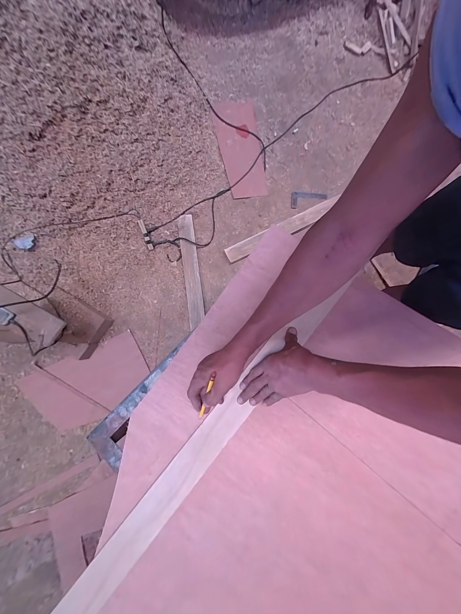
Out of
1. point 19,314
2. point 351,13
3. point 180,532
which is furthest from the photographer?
point 351,13

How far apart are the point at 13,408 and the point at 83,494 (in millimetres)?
510

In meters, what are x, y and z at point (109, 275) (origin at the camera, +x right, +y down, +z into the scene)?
(-0.588, -0.152, 1.065)

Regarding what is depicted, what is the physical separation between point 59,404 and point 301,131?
6.230 ft

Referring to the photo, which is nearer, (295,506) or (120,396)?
(295,506)

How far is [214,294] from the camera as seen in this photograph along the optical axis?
1132mm

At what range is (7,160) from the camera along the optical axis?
0.798 m

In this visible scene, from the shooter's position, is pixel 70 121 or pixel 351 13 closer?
pixel 70 121

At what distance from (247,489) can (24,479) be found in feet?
3.763

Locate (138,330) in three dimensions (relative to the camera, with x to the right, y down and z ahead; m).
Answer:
(-0.457, 0.118, 1.092)

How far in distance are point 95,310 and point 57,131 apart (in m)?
0.712

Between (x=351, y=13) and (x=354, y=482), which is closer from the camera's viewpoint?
(x=354, y=482)

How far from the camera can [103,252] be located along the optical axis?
105.4 cm

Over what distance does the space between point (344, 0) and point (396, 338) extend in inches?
71.18

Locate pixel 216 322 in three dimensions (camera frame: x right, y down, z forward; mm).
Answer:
(-34, 37, 517)

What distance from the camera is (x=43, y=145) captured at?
825 mm

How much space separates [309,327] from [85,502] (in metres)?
1.259

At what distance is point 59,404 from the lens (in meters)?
1.032

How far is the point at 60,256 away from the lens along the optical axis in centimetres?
100.4

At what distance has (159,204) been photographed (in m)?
1.107

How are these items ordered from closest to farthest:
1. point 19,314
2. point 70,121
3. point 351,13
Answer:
point 19,314 < point 70,121 < point 351,13

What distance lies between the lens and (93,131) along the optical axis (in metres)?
0.882

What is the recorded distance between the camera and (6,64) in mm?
712
